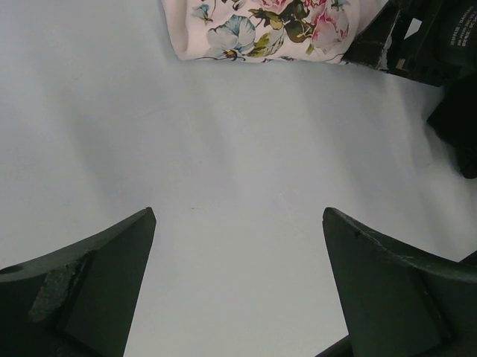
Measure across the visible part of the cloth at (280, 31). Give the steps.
Real size ≈ 21.2 cm
Endpoints: (169, 31), (360, 31)
Size in pixels = 360 - 169 = 191 px
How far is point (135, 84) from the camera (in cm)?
30.9
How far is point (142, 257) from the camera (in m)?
0.133
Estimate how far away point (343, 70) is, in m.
0.370
